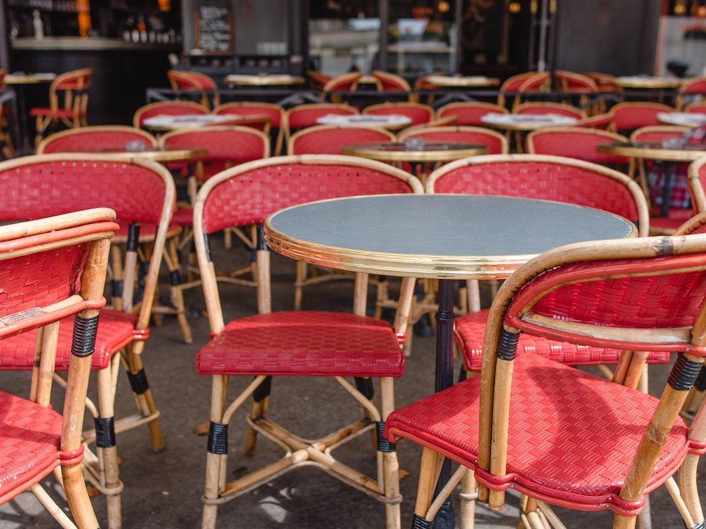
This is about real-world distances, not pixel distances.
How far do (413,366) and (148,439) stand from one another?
102 cm

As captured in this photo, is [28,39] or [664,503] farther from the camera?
[28,39]

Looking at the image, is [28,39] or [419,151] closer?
[419,151]

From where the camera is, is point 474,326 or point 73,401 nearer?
point 73,401

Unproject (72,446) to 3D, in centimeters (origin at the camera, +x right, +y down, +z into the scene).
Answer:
(-46, 30, 123)

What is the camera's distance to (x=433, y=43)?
11.2m

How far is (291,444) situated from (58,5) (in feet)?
39.1

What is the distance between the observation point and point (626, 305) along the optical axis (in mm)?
996

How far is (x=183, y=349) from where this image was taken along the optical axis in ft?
9.94

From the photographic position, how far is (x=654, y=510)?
1.90 metres

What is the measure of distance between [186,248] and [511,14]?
1039 centimetres

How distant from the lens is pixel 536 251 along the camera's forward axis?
1.30 m

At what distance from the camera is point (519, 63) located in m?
13.1

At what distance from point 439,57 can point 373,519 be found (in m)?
10.0

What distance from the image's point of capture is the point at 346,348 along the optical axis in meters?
1.71

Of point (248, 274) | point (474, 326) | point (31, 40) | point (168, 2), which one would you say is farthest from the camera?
point (168, 2)

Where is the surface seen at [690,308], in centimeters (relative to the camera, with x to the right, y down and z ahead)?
(44, 6, 99)

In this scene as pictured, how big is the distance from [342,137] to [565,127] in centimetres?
112

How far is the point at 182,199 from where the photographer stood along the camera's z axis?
5.49 metres

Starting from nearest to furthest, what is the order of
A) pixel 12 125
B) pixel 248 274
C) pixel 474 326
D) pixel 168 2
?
pixel 474 326
pixel 248 274
pixel 12 125
pixel 168 2

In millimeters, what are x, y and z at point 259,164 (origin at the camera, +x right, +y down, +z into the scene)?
(-251, -270, 2033)

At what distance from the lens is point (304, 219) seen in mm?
1613

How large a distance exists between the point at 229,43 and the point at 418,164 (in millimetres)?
7805
